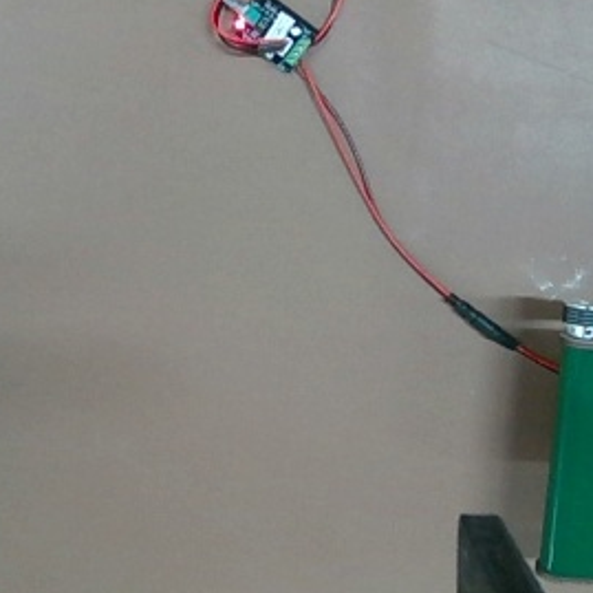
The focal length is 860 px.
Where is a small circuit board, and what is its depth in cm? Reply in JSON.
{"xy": [274, 23], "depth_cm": 56.8}
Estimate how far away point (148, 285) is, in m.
0.590
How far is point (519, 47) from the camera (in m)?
0.580
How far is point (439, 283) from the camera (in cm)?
59.4
